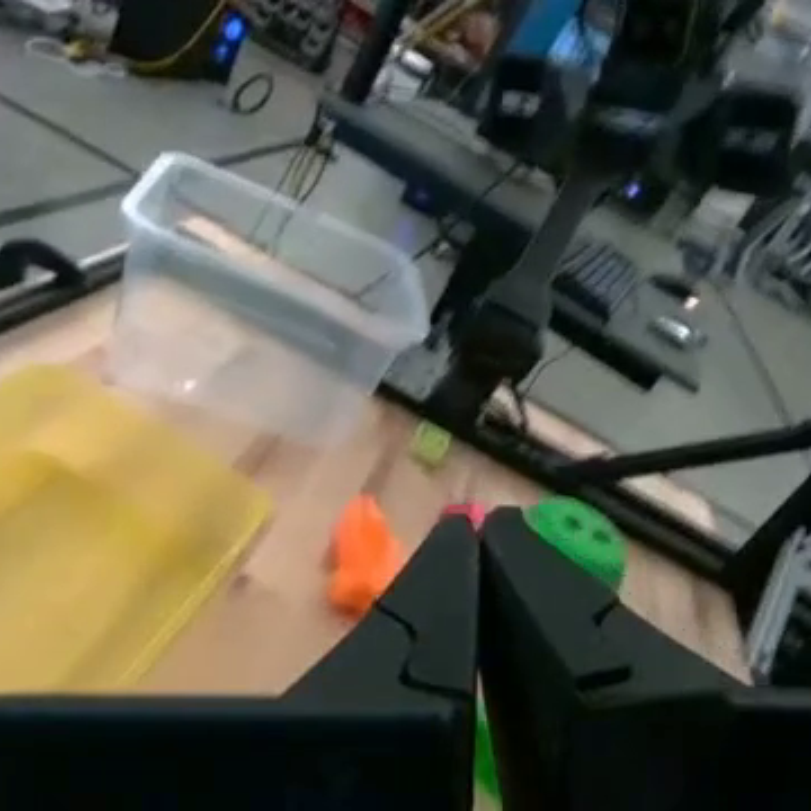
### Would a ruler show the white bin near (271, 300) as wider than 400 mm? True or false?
false

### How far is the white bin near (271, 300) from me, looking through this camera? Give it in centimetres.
~56.5 cm

